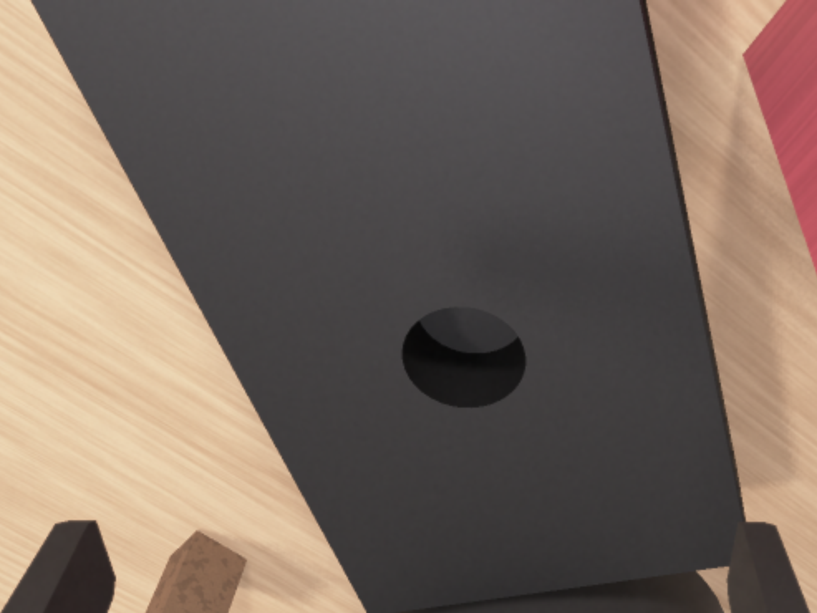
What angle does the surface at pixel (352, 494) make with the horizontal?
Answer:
0°
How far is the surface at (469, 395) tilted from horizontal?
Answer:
90°
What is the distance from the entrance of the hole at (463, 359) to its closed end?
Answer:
1.9 centimeters
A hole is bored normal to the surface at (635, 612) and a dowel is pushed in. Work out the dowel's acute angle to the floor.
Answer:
0°
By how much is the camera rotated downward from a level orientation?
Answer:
56°
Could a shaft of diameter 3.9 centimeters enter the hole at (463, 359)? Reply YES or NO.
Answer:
NO
